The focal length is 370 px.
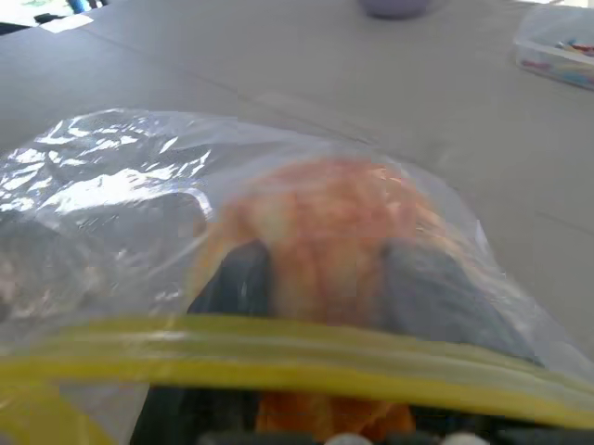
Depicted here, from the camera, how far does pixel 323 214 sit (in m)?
0.105

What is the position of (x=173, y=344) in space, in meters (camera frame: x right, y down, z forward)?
(-0.024, 0.024, 0.072)

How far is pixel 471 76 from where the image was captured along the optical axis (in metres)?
0.337

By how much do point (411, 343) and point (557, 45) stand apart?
1.297 ft

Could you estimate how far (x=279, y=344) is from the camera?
0.236ft

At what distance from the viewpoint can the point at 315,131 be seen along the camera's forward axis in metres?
0.288

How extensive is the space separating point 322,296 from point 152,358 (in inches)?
1.56

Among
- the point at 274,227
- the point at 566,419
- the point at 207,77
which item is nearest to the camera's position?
the point at 566,419

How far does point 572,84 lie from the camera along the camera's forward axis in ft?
1.028

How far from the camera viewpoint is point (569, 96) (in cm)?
30.0

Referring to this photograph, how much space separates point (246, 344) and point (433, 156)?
8.83 inches

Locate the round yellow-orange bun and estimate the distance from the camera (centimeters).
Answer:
(320,251), 9.5 centimeters

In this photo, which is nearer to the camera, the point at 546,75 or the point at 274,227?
the point at 274,227

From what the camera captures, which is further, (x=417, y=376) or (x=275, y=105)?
(x=275, y=105)

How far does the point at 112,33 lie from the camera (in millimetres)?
519

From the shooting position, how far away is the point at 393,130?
28.2 cm

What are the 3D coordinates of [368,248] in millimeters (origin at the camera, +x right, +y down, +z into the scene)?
(20, 6, 94)

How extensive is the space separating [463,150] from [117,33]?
1.654ft
